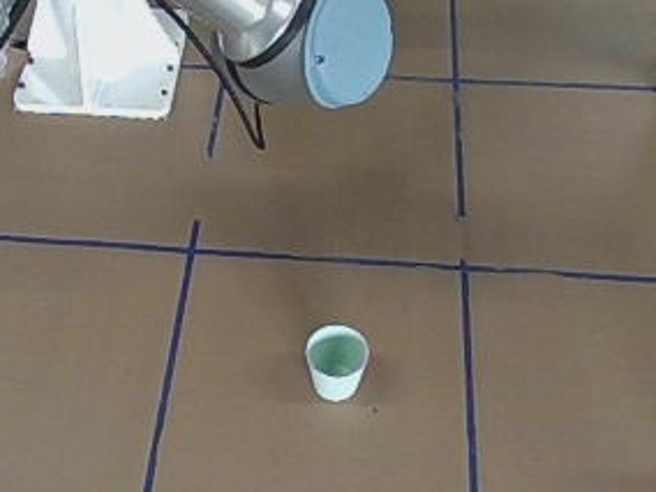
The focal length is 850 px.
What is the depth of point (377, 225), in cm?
128.3
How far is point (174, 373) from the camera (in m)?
1.133
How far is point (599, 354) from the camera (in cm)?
115.3
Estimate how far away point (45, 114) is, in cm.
140.7
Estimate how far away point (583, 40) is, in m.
1.524
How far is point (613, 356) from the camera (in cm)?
115.3
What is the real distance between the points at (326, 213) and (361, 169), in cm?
10.7
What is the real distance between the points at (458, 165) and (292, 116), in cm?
28.5
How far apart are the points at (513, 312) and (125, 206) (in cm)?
59.6
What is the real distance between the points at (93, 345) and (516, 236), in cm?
63.0
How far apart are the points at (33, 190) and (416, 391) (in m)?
0.662
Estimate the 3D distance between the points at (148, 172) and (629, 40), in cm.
88.5
